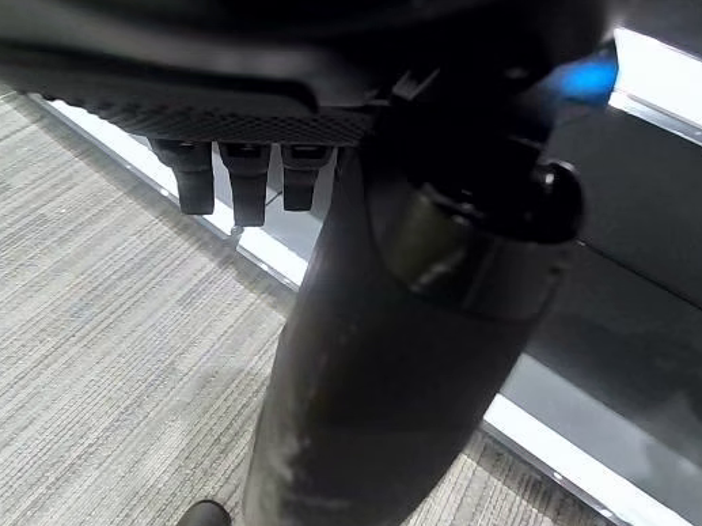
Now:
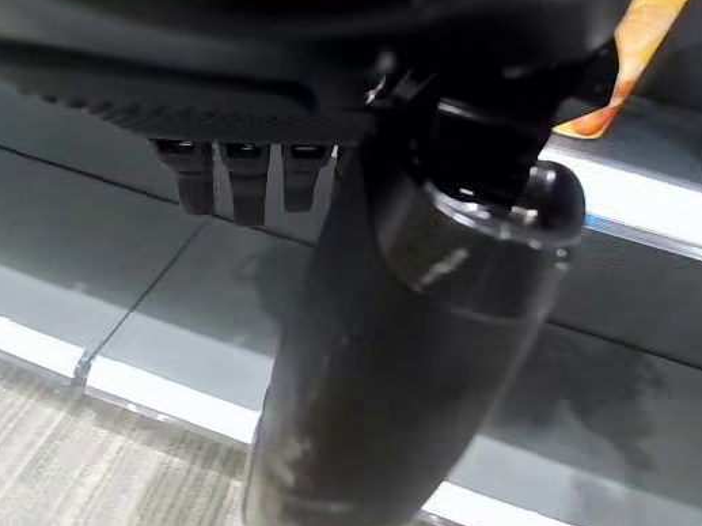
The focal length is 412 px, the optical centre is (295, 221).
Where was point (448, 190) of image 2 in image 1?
on the gripper
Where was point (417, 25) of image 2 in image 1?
on the gripper
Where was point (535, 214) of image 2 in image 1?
on the gripper
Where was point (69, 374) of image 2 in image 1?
[225, 232]
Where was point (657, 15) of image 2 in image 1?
out of view
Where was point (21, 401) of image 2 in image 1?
[184, 246]
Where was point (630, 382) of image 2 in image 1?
out of view
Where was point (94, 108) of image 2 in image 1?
on the gripper
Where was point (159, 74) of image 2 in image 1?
on the gripper
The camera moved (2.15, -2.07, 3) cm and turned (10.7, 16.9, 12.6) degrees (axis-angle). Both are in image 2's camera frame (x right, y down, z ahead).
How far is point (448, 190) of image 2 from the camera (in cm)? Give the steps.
Match in image 1: it moves with the camera, so can't triangulate
Depth ~ 5.2 cm
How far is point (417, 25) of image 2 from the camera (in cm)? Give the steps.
Match in image 1: it moves with the camera, so can't triangulate
Depth ~ 5.0 cm
